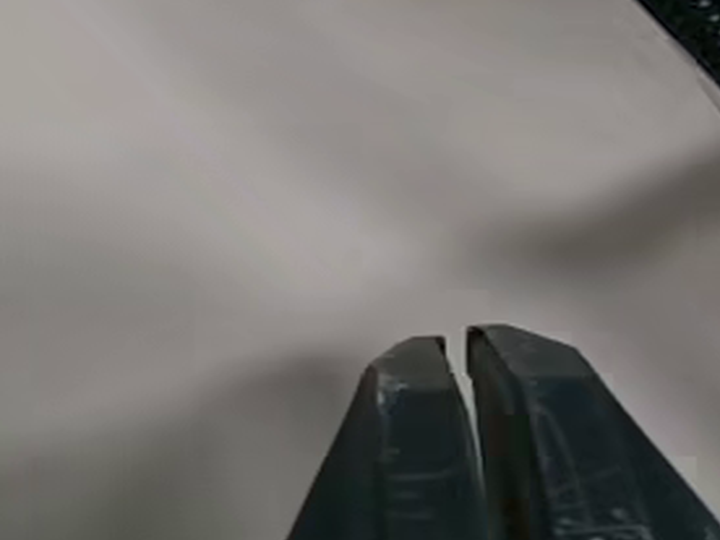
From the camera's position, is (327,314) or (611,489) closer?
(611,489)

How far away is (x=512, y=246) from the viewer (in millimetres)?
149

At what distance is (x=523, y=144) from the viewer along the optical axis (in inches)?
6.48

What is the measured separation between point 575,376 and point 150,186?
72mm

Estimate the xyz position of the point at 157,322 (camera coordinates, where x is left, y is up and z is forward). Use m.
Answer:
(0.024, -0.006, 0.123)

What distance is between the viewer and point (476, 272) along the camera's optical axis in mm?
143

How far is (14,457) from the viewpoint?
10.7cm

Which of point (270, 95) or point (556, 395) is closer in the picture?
point (556, 395)

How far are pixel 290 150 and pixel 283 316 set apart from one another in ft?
0.101

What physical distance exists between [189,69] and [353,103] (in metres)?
0.026

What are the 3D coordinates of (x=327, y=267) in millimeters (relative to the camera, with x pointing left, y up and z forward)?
(4, 0, 137)

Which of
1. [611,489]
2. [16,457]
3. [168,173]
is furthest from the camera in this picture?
[168,173]

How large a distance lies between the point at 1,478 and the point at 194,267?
3.7 centimetres

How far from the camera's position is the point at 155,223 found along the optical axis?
5.22 inches

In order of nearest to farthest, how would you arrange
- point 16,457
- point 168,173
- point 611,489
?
point 611,489 → point 16,457 → point 168,173

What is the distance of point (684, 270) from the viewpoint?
155 millimetres

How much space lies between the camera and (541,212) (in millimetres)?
155

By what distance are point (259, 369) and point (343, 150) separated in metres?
0.043

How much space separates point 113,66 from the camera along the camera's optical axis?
149 millimetres

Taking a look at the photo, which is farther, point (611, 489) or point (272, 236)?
point (272, 236)

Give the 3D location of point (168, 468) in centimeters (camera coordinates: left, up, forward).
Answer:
(2.1, -2.1, 11.1)

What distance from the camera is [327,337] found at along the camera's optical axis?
0.128m
